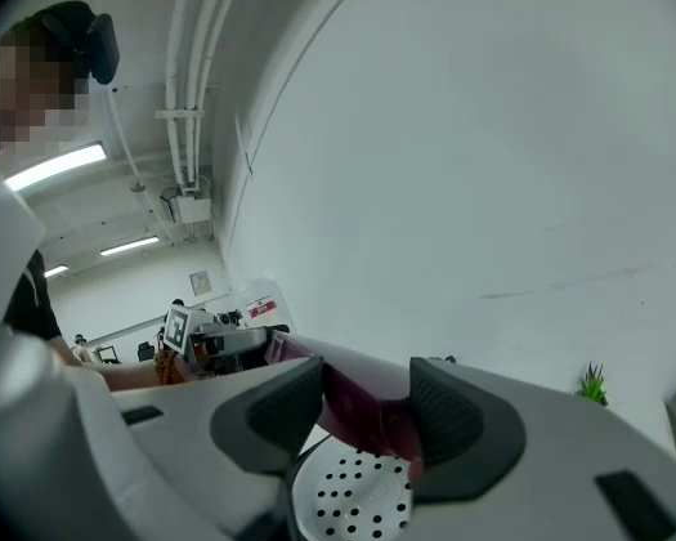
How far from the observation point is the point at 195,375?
0.240 meters

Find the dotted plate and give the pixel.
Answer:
(348, 501)

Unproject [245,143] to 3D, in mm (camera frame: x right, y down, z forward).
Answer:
(-797, -1040, 1381)

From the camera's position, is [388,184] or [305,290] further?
[305,290]

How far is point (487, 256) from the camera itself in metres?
0.333

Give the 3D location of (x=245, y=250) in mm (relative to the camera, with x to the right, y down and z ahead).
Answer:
(-1077, -223, 2167)

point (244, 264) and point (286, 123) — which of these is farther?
point (244, 264)

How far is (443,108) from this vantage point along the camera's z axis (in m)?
0.305

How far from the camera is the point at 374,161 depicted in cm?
49.9

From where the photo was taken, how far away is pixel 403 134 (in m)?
0.402

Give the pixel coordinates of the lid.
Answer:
[371,424]

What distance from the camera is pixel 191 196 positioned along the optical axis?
8.289 ft

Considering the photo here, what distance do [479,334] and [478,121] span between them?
470mm

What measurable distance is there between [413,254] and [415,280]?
0.072 metres

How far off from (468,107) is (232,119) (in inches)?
89.51

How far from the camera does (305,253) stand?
965 mm

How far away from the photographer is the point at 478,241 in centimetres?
34.3

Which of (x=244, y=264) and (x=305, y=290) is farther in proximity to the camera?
(x=244, y=264)

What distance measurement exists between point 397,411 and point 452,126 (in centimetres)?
48.6
